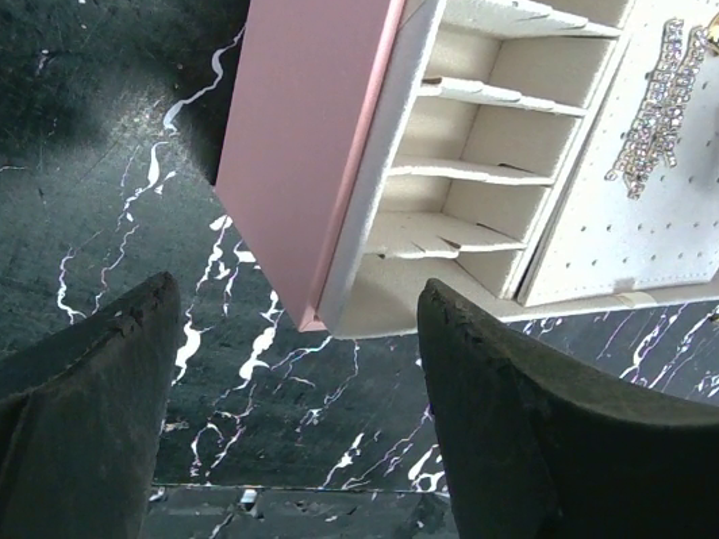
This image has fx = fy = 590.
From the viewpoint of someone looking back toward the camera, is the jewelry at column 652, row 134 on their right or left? Left.
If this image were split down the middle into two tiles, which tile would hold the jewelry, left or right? Right.
